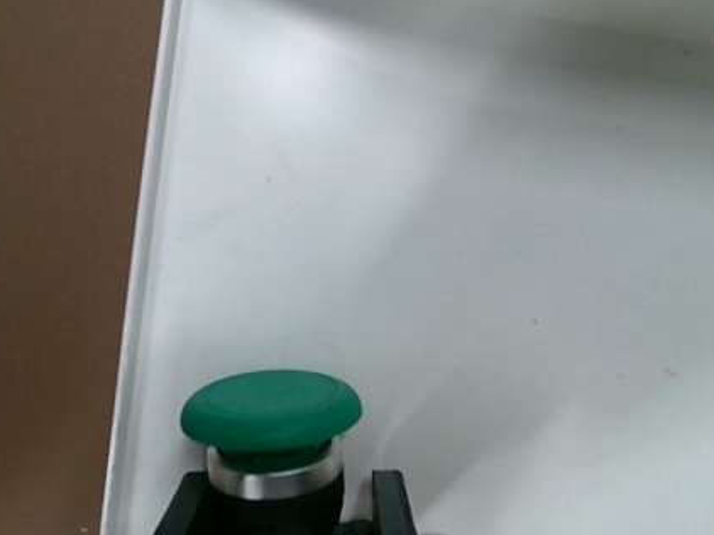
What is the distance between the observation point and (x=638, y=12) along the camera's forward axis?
14.8cm

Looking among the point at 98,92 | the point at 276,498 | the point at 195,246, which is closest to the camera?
the point at 276,498

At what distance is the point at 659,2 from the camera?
0.143 m

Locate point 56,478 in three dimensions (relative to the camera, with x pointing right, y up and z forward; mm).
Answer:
(-113, -79, 242)

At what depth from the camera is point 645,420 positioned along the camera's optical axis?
0.545 ft

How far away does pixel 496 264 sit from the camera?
0.525ft

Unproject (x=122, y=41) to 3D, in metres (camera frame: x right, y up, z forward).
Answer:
(-0.084, 0.081, 0.230)

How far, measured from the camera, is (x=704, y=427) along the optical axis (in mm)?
167

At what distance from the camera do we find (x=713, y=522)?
17.0 centimetres

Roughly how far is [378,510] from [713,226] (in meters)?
0.107

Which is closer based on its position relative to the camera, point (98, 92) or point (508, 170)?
point (508, 170)

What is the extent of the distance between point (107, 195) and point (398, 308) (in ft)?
0.429

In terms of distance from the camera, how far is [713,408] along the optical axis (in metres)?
0.167

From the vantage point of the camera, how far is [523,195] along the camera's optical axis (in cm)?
15.9

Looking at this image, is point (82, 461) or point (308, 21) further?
point (82, 461)

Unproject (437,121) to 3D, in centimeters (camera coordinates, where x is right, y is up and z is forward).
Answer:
(1.9, 3.5, 15.6)

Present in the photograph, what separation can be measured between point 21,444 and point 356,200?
6.78 inches

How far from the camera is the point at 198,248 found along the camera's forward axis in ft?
0.494

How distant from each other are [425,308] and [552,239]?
0.035 m

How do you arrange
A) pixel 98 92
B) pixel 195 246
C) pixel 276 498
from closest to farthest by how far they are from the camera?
pixel 276 498 < pixel 195 246 < pixel 98 92

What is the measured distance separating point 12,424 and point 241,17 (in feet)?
0.587

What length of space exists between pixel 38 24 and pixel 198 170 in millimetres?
127
